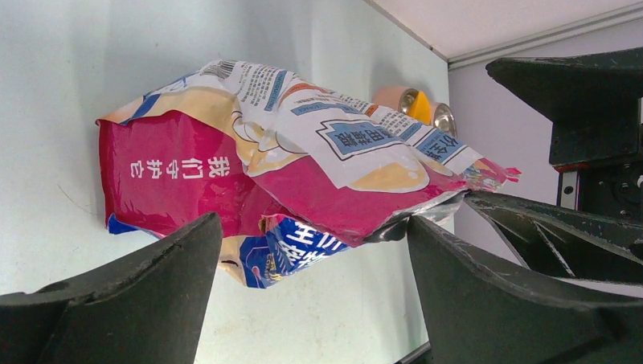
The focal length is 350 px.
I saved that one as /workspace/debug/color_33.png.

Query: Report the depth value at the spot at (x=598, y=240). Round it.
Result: 17 centimeters
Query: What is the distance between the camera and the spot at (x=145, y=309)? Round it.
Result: 8 centimeters
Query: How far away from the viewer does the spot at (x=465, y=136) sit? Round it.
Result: 100 centimeters
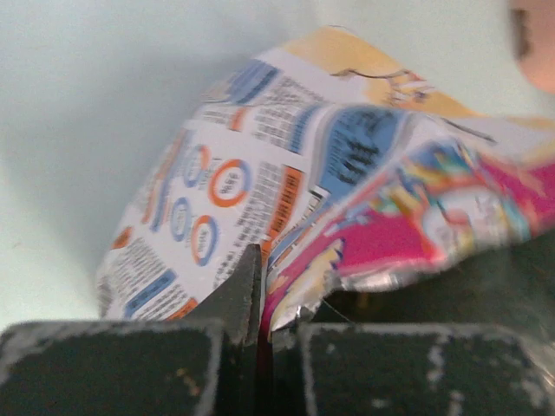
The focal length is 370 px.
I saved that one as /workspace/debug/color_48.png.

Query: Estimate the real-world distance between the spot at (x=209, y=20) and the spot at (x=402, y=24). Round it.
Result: 21 centimeters
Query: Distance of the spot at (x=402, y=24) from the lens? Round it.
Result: 40 centimeters
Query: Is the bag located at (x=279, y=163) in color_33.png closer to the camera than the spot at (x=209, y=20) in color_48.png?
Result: yes
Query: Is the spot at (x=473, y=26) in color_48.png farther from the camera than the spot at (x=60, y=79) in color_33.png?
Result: yes
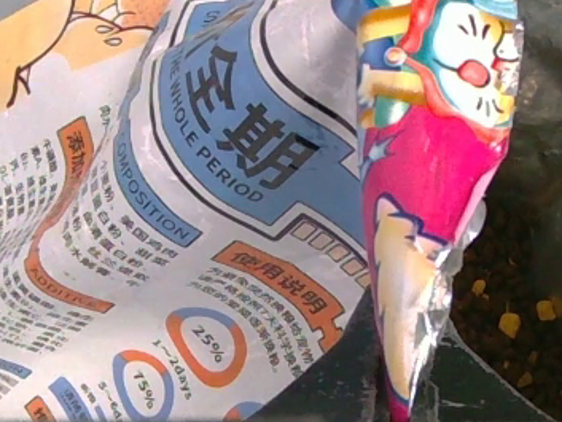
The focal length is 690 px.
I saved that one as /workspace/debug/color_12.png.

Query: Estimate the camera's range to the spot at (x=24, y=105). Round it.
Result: 20 centimeters
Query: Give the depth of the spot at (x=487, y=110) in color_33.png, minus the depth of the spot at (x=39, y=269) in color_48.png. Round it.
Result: 62 centimeters
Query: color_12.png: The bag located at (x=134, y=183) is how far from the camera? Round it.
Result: 16 centimeters
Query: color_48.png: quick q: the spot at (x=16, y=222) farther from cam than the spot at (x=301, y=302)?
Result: yes
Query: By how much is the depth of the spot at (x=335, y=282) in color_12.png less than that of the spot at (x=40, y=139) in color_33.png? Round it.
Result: 13 centimeters
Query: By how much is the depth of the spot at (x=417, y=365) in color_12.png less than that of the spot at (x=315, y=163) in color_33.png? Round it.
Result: 9 centimeters
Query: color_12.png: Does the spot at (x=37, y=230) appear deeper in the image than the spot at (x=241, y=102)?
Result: yes
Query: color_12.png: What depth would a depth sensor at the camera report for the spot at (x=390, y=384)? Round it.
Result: 9 centimeters
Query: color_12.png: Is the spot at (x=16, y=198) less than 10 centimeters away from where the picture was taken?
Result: no
